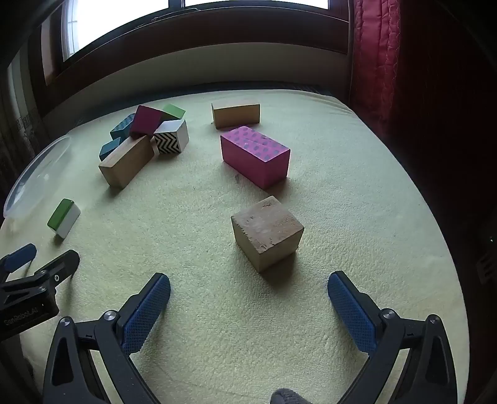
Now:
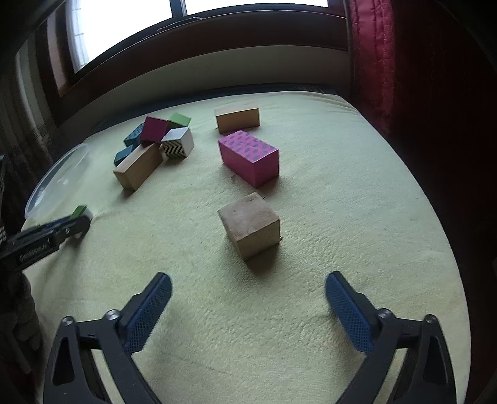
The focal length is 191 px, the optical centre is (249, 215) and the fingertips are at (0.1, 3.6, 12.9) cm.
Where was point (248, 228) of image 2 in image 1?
[271, 238]
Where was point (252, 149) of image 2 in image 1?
[261, 146]
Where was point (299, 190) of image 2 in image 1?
[309, 193]
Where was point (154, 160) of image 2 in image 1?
[145, 155]
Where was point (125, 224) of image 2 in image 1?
[112, 227]
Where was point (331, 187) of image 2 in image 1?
[338, 192]
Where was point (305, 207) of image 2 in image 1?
[317, 212]
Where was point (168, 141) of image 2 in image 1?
[162, 133]
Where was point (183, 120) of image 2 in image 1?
[177, 112]
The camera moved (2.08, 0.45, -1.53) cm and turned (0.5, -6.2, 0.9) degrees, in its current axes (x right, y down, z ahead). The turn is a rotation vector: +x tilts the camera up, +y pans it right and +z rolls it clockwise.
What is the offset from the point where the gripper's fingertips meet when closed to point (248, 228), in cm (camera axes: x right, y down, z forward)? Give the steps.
In image 1: (271, 238)
Lens distortion: small
Without the rotation = (271, 238) rotated by (-0.5, 6.2, -0.9) degrees = (293, 240)
Disparity in x = 293 - 248 = 45 px
Pixels from centre = 293 - 249 = 44 px
Depth = (focal length · move right - pixels from centre · move ahead) / disparity = (191 · 2.08 - 44 · (-1.53)) / 45 = (397.28 - (-67.32)) / 45 = 464.6 / 45 = 10.3 cm
Right of the camera = (x - centre x) · depth / focal length = (248 - 249) · 10.3 / 191 = -0.1 cm
Down from the camera = (y - centre y) · depth / focal length = (228 - 215) · 10.3 / 191 = 0.7 cm
From the fingertips = (right, down, depth) - fingertips = (-0.1, 0.7, 10.3) - (0.1, 3.6, 12.9) = (-0.2, -2.9, -2.6) cm
Would the fingertips close on that exact spot? no
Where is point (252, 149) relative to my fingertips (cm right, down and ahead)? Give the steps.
In image 1: (261, 146)
Lens distortion: small
Without the rotation = (261, 146) rotated by (-0.5, 6.2, -0.9) degrees = (281, 147)
Disparity in x = 281 - 252 = 29 px
Pixels from centre = 281 - 249 = 32 px
Depth = (focal length · move right - pixels from centre · move ahead) / disparity = (191 · 2.08 - 32 · (-1.53)) / 29 = (397.28 - (-48.96)) / 29 = 446.24 / 29 = 15.4 cm
Right of the camera ≈ 0.3 cm
Down from the camera ≈ -5.6 cm
From the fingertips = (right, down, depth) - fingertips = (0.3, -5.6, 15.4) - (0.1, 3.6, 12.9) = (0.2, -9.2, 2.5) cm
Would the fingertips close on that exact spot? no
